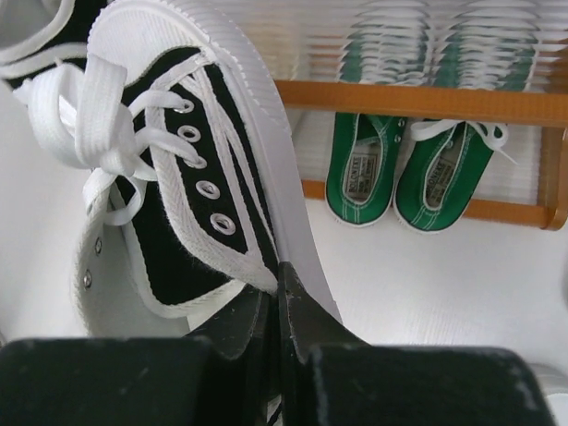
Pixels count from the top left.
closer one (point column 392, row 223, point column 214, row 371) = Point column 214, row 371
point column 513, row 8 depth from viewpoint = 340mm
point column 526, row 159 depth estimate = 374mm
